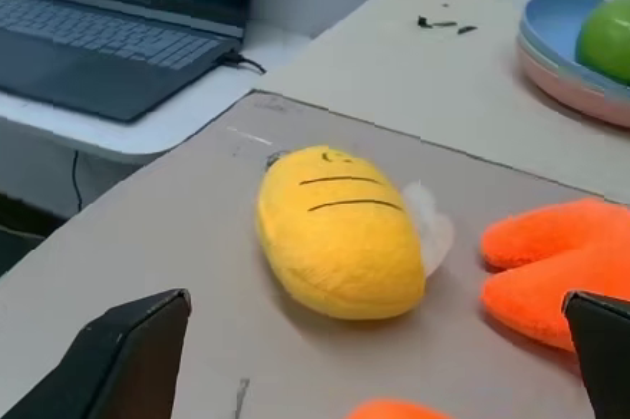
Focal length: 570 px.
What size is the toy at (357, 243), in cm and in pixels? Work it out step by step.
True span ≈ 8.7 cm
Edges: (258, 197), (426, 275)
Span in pixels = sqrt((426 - 258)^2 + (275 - 197)^2) = 185 px
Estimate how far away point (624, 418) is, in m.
0.08
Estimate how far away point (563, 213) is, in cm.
26.7
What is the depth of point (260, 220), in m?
0.26
